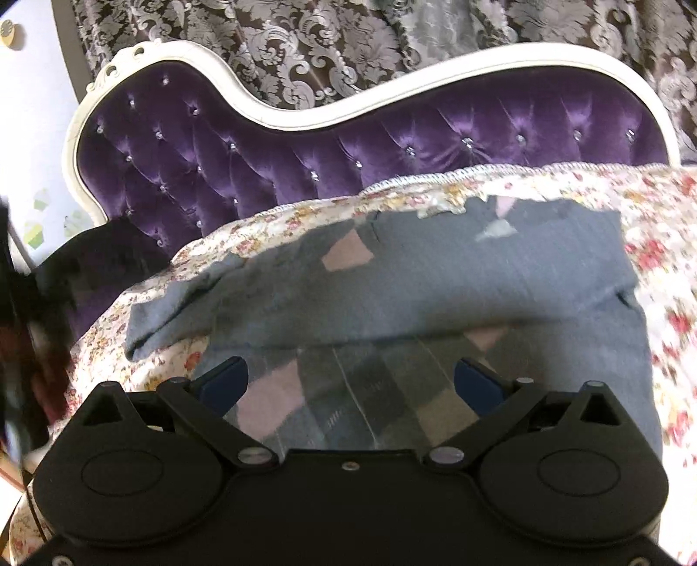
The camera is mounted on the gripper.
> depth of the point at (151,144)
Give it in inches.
approximately 22.3 in
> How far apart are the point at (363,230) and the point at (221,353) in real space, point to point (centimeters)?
approximately 21.5 cm
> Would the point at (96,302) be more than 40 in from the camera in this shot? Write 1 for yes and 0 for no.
0
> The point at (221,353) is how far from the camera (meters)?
approximately 0.291 m
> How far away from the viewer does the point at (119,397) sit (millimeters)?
approximately 66 mm
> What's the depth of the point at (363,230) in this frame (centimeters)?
approximately 38.8 cm
